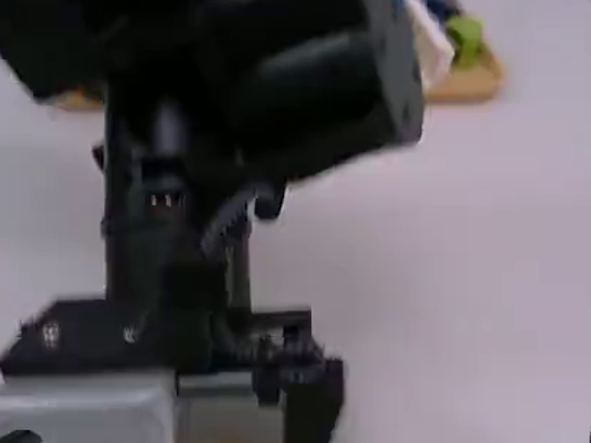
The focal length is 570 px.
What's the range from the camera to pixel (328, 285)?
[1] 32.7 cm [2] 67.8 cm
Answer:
1
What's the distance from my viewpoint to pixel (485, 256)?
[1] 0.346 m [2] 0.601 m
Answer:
1
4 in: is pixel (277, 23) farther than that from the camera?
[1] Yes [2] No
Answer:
1
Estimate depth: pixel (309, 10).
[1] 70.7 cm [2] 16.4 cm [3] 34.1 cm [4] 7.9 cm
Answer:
2
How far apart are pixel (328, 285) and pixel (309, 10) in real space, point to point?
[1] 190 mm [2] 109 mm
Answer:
1
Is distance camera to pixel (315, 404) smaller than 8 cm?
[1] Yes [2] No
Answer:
2
